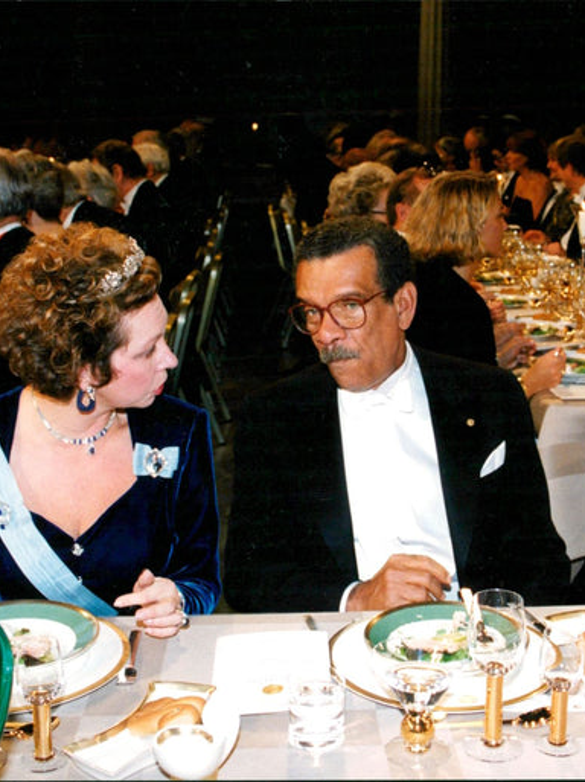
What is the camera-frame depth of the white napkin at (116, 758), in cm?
135.1
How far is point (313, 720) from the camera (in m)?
1.384
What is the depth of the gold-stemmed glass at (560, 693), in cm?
138.0
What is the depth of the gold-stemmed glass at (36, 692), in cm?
140.1
